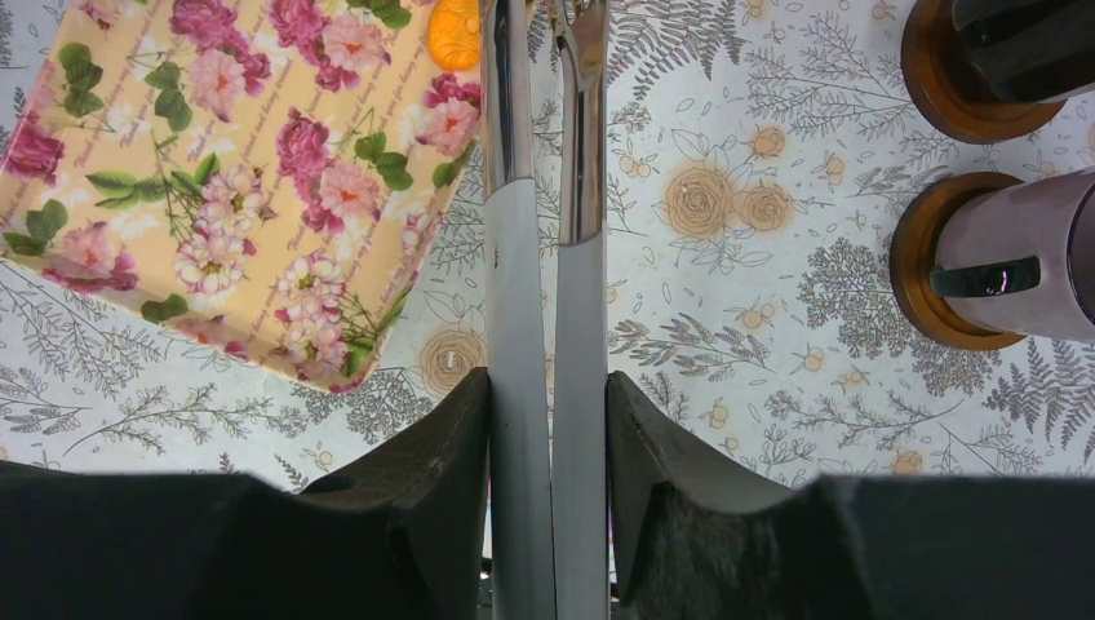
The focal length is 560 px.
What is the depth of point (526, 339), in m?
0.132
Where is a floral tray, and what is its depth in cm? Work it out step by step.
Pixel: (240, 147)
Edges: (49, 56), (441, 213)
Apparent size = sqrt((441 - 49)**2 + (213 - 56)**2) = 422 px
Actual size ~ 21.2 cm
Depth = focal length * actual size / apparent size = 560 * 21.2 / 422 = 28.1 cm
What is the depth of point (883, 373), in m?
0.346
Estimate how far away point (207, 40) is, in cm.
29.8
